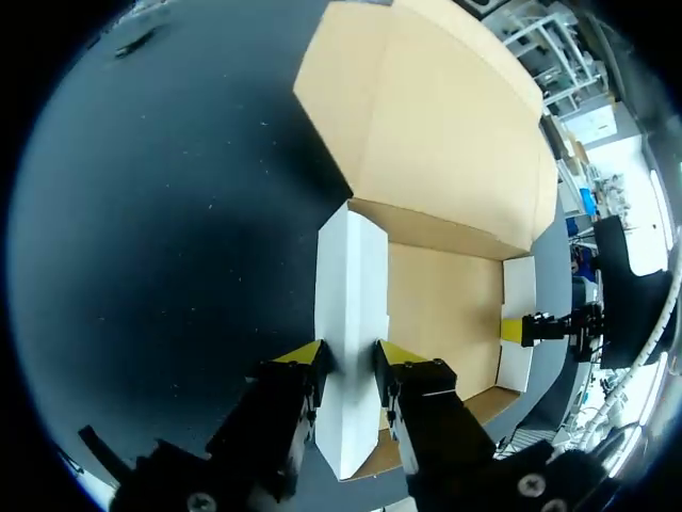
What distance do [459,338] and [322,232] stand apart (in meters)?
0.140

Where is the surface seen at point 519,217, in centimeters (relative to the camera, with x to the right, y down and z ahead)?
(13.8, -3.8, 14.4)

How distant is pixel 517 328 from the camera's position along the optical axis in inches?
6.56

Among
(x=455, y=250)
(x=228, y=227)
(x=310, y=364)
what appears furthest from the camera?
(x=455, y=250)

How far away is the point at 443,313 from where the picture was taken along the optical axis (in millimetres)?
159

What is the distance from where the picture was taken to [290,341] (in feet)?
0.372

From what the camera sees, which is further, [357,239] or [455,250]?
[455,250]

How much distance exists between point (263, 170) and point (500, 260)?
23.1cm

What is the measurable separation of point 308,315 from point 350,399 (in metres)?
0.051

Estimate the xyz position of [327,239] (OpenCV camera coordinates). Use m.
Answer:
(-0.012, -0.012, 0.114)

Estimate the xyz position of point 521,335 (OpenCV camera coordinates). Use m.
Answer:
(0.157, 0.066, 0.155)

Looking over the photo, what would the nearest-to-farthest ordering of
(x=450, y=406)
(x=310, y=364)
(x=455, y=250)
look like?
1. (x=450, y=406)
2. (x=310, y=364)
3. (x=455, y=250)

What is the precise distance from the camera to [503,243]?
145 millimetres

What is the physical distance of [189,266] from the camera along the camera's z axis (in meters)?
0.095

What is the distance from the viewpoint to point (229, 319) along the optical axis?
10.2 centimetres

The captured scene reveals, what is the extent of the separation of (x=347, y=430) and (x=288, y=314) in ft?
0.233

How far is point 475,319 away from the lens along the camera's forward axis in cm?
17.5

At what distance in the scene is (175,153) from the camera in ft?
0.306

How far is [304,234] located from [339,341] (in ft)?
0.201

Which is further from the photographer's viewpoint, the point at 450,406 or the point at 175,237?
the point at 175,237

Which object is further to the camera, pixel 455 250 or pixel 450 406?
pixel 455 250

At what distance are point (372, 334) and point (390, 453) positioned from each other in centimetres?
10.2

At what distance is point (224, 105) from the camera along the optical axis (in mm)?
107
